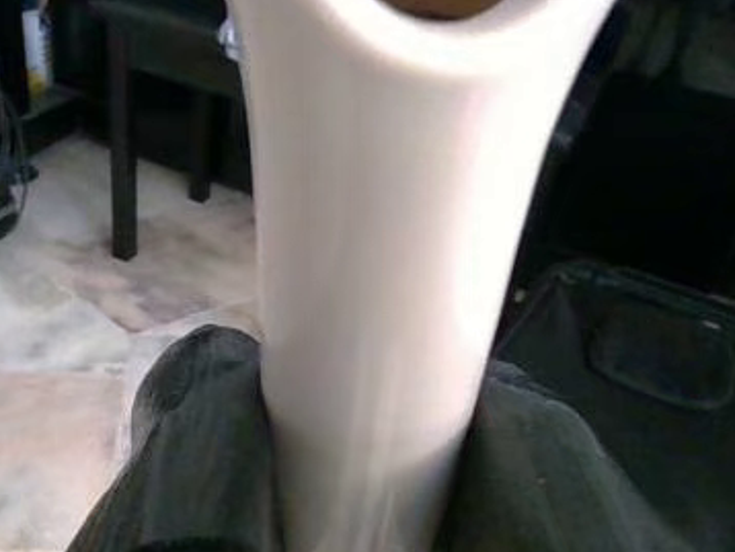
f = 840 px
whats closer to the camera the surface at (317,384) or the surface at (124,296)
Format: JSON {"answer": "surface at (317,384)"}
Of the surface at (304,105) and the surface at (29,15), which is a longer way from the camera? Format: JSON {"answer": "surface at (29,15)"}
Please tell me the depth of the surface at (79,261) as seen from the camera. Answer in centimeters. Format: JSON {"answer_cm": 131.9}
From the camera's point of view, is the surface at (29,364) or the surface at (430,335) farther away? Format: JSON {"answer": "surface at (29,364)"}
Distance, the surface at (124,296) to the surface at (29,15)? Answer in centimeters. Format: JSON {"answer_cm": 59.4}
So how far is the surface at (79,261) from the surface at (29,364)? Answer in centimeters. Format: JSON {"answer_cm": 25.7}
